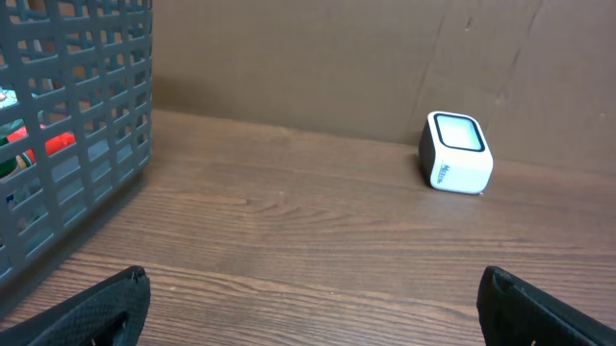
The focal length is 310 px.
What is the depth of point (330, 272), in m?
0.320
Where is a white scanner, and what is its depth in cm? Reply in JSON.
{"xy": [457, 155], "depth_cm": 46.8}
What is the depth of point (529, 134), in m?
0.602
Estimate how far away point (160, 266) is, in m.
0.299
